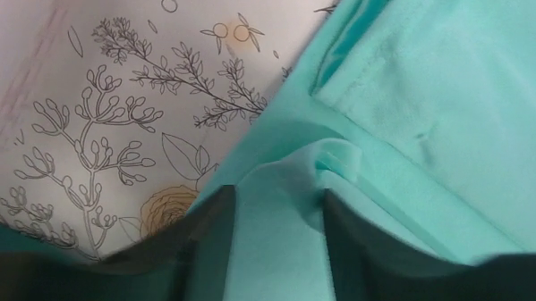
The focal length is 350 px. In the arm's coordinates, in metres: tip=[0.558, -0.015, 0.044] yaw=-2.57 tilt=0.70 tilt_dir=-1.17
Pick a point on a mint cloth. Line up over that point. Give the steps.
Mint cloth: pixel (424, 107)
Where the gripper would land: (274, 191)
Offset right in the picture: about 0.065 m
Offset up in the picture: about 0.037 m
Picture right, in the arm's axes = (cos(yaw), sin(yaw)) = (cos(-2.57), sin(-2.57)) = (-0.841, -0.541)
Picture up, in the arm's axes = (-sin(yaw), cos(yaw)) = (0.541, -0.841)
Move = offset right * picture right + offset up * picture up = 0.065 * (-0.841, -0.541) + 0.037 * (0.541, -0.841) = (-0.035, -0.066) m
Goal = tip + move = (0.558, -0.015) + (-0.035, -0.066) = (0.523, -0.081) m
Length of the move = sqrt((-0.035)^2 + (-0.066)^2) = 0.075 m
Already lined up (within 0.02 m)? 0.075 >= 0.02, so no
